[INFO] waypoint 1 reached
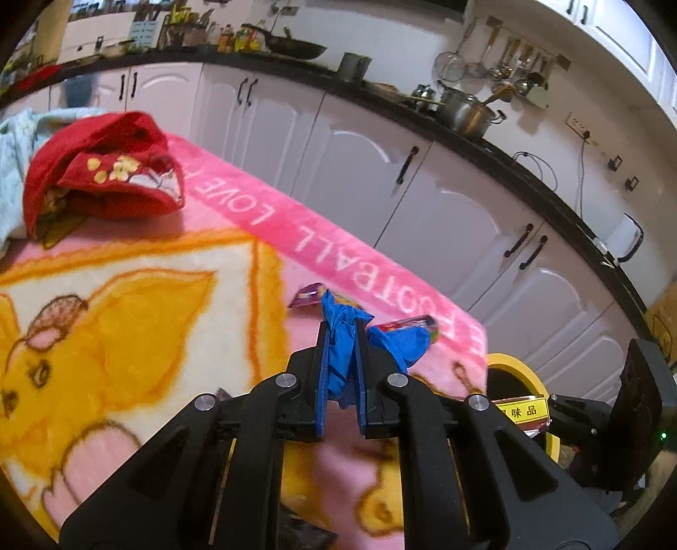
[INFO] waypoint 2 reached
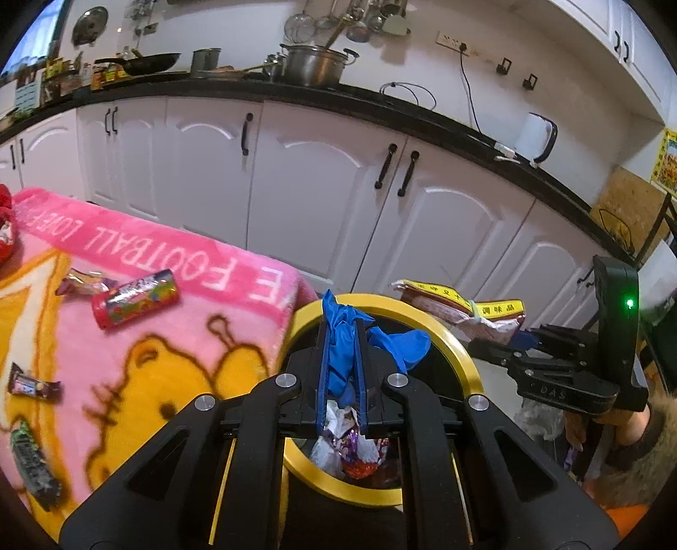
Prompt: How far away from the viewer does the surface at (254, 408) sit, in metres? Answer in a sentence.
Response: That's 0.064 meters.

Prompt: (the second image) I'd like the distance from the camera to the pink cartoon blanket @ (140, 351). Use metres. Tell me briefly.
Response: Looks like 0.166 meters.

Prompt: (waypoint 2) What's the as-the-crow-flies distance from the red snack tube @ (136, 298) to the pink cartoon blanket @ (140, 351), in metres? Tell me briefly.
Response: 0.047 meters or so.

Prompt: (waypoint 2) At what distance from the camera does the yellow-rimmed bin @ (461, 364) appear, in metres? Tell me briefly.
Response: Estimated at 0.304 meters.

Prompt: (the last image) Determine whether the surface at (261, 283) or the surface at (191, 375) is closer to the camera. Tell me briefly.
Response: The surface at (191, 375), it seems.

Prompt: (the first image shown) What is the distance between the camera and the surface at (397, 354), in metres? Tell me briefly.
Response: 0.127 meters from the camera.

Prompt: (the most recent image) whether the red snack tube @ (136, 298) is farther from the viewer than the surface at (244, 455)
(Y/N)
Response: Y

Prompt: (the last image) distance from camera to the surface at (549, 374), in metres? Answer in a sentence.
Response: Its depth is about 0.127 meters.

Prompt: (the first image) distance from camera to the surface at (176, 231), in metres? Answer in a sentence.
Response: That's 0.252 meters.

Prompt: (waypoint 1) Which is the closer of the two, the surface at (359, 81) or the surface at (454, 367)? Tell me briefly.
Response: Should be the surface at (454, 367).

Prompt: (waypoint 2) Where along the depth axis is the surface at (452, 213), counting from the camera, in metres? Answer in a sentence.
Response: It's 0.640 meters away.

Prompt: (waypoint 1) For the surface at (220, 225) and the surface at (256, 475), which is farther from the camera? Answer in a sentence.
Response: The surface at (220, 225) lies farther out.

